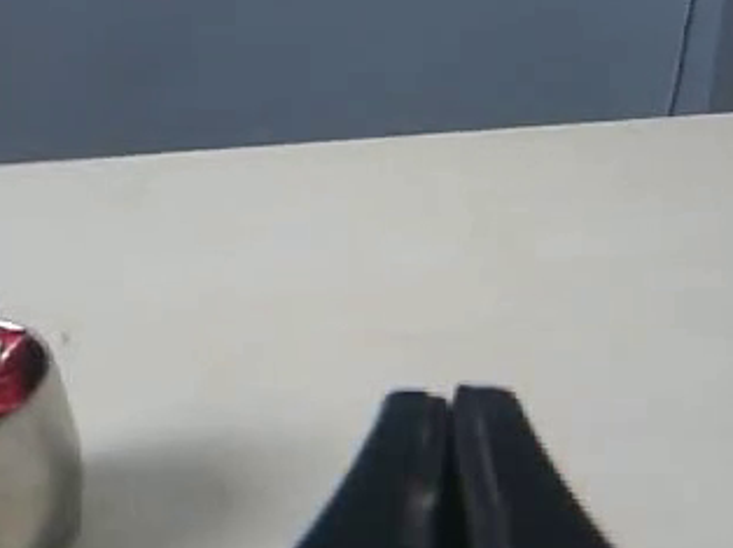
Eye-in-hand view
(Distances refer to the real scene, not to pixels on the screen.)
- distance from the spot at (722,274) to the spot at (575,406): 13.6 cm.
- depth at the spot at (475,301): 57.4 cm.
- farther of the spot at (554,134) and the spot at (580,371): The spot at (554,134).
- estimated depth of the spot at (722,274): 58.9 cm.
